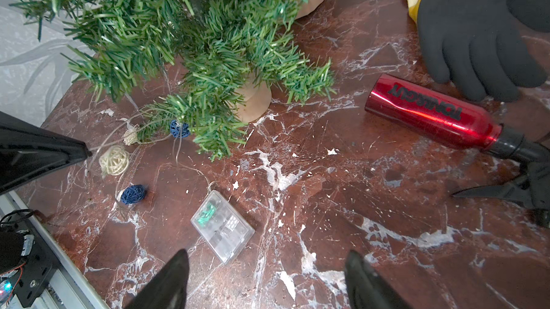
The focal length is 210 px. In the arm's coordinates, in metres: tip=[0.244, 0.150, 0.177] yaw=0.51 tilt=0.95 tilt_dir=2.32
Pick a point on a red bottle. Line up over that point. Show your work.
Red bottle: at (429, 114)
Going straight down, the gripper lands at: (311, 252)
Gap right in the image ≈ 0.140 m
Gap up in the image ≈ 0.126 m
Image right, in the arm's axes = (cos(yaw), sin(yaw)) = (cos(0.51), sin(0.51)) = (0.873, 0.488)
Image up, in the arm's axes = (-sin(yaw), cos(yaw)) = (-0.488, 0.873)
Move = gap right × image right + gap up × image up = 0.140 × (0.873, 0.488) + 0.126 × (-0.488, 0.873) = (0.061, 0.178) m
Target = tip + move = (0.244, 0.150) + (0.061, 0.178) = (0.305, 0.328) m
Distance to move = √(0.061² + 0.178²) = 0.188 m
Lined up before moving (within 0.02 m)? 0.188 ≥ 0.02, so no
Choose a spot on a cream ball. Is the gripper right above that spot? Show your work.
Cream ball: at (114, 160)
Going straight down, the gripper lands at: (311, 252)
Gap right in the image ≈ -0.366 m
Gap up in the image ≈ 0.144 m
Image right, in the arm's axes = (cos(yaw), sin(yaw)) = (cos(0.51), sin(0.51)) = (0.873, 0.488)
Image up, in the arm's axes = (-sin(yaw), cos(yaw)) = (-0.488, 0.873)
Move = gap right × image right + gap up × image up = -0.366 × (0.873, 0.488) + 0.144 × (-0.488, 0.873) = (-0.390, -0.053) m
Target = tip + move = (0.244, 0.150) + (-0.390, -0.053) = (-0.146, 0.097) m
Distance to move = √((-0.390)² + (-0.053)²) = 0.394 m
Lined up (within 0.02 m)? 0.394 ≥ 0.02, so no
